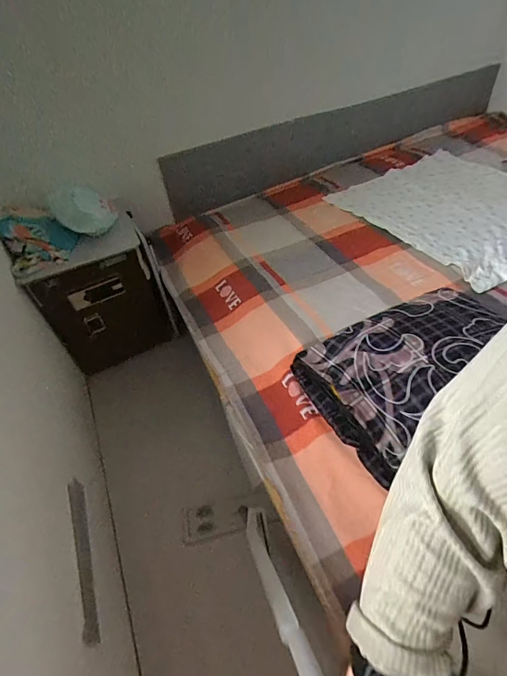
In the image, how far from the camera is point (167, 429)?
1.382m

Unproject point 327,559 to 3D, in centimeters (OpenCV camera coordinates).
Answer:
(16.6, 49.7, 84.5)

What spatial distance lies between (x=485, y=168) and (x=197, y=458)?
1858 mm

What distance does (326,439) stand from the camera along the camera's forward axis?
0.999 metres

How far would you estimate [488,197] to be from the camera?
1645 millimetres

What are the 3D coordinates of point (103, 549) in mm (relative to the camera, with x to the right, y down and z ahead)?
(-449, 630, 1125)

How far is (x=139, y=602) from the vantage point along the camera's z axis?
1104 millimetres

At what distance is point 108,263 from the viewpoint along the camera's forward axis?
1526 millimetres

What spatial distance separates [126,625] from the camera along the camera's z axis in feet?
3.382

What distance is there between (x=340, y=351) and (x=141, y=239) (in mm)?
990

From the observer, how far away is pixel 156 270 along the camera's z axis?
5.452 ft

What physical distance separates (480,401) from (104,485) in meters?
1.258

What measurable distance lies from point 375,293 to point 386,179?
0.883 metres

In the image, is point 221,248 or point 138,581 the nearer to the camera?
point 138,581

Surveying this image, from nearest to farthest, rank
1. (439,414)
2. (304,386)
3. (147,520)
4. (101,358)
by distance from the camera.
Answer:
(439,414)
(304,386)
(147,520)
(101,358)

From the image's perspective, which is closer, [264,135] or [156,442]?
[156,442]

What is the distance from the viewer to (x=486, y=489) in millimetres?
276

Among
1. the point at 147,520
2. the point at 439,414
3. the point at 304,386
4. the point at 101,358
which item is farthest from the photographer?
the point at 101,358

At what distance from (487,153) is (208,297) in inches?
62.57

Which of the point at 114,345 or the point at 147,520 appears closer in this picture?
the point at 147,520

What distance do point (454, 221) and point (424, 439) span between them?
5.063ft

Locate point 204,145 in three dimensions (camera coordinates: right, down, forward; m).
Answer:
(-0.197, -0.782, 1.527)

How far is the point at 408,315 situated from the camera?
3.324 feet
